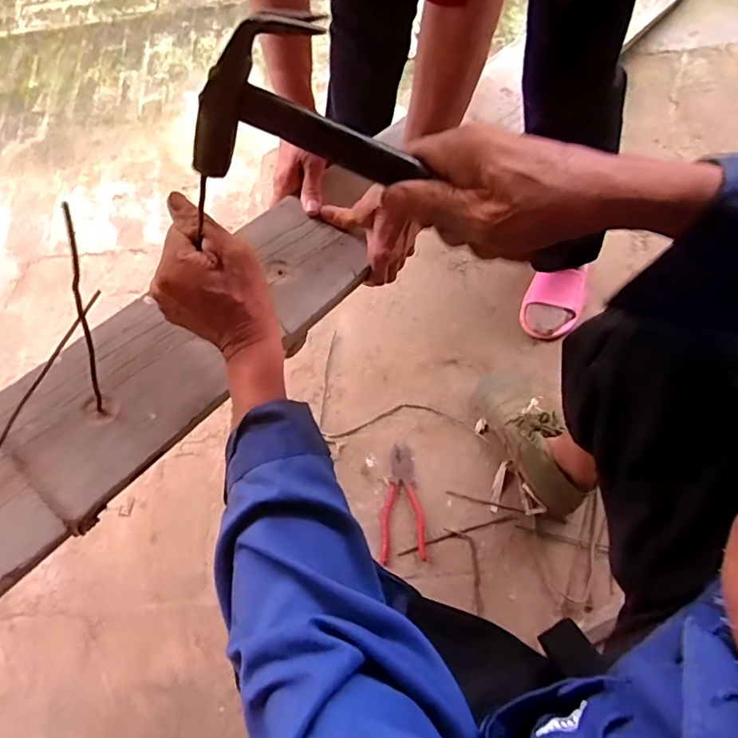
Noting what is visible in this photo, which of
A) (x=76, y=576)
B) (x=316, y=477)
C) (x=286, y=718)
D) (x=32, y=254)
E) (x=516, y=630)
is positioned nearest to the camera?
(x=286, y=718)

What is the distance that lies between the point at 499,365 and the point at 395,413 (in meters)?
0.205

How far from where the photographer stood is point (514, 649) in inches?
18.38

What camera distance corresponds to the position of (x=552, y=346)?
93.2cm

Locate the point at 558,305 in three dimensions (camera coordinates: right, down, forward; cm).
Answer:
(34.1, -11.4, 94.5)

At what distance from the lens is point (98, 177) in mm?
1145

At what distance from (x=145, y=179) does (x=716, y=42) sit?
1289mm

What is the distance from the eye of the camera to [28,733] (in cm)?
77.8

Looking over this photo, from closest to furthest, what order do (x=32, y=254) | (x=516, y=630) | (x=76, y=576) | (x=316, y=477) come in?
(x=316, y=477)
(x=516, y=630)
(x=76, y=576)
(x=32, y=254)

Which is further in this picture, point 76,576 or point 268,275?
point 76,576

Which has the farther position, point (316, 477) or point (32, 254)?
point (32, 254)

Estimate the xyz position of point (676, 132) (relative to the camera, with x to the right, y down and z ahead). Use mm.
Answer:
(630, -487, 1072)

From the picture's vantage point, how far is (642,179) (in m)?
0.276

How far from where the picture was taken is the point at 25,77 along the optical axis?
1.247 m

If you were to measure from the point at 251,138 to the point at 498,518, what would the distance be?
3.018 ft

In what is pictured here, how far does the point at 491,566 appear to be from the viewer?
822 millimetres

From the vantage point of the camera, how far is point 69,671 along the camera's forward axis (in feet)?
2.636

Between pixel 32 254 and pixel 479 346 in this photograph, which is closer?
pixel 479 346

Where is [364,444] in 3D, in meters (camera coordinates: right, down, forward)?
(-0.009, 0.132, 0.911)

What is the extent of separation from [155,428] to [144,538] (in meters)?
0.536

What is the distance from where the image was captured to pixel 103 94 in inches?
47.76

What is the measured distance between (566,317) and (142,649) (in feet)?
2.926

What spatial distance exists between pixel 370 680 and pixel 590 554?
62.8 centimetres
